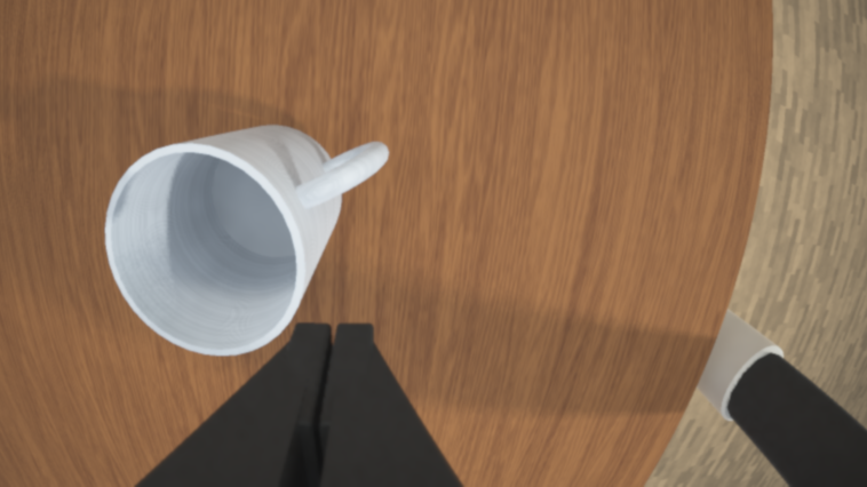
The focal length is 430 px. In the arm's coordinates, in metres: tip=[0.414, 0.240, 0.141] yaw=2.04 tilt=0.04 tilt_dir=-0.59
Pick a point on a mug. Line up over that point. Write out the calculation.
Mug: at (228, 232)
Spot straight below the gripper: (371, 195)
Gap right in the picture ~ -0.094 m
Gap up in the picture ~ -0.023 m
Picture right, in the arm's axes = (cos(yaw), sin(yaw)) = (cos(2.04), sin(2.04)) = (-0.452, 0.892)
Picture up, in the arm's axes = (-sin(yaw), cos(yaw)) = (-0.892, -0.452)
Move = gap right * picture right + gap up * picture up = -0.094 * (-0.452, 0.892) + (-0.023) * (-0.892, -0.452) = (0.063, -0.073) m
Goal = tip + move = (0.414, 0.240) + (0.063, -0.073) = (0.477, 0.167) m
Distance to move = sqrt(0.063**2 + (-0.073)**2) = 0.096 m
Lined up before the move (within 0.02 m)? 0.096 >= 0.02, so no
